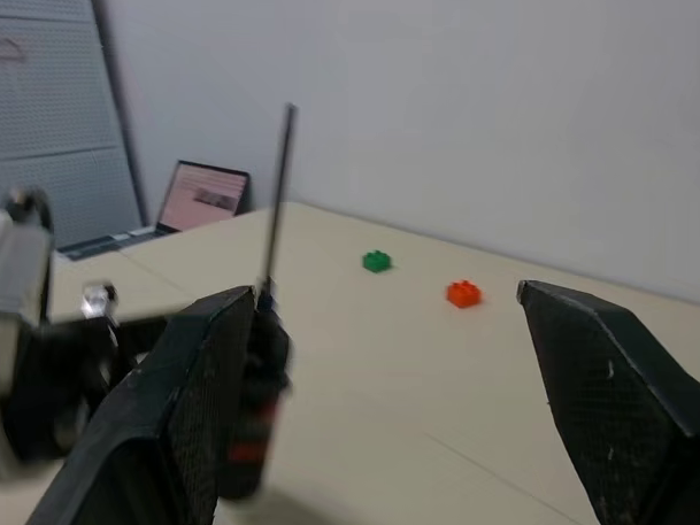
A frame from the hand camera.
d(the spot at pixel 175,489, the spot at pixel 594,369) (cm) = 6.6
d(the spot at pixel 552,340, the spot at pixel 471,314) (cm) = 51.0
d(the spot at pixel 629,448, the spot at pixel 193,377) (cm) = 6.4
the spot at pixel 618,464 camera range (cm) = 6.8
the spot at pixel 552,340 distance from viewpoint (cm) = 8.8
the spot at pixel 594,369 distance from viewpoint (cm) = 7.4
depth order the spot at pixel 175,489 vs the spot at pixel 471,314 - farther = spot at pixel 471,314
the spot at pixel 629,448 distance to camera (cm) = 6.6
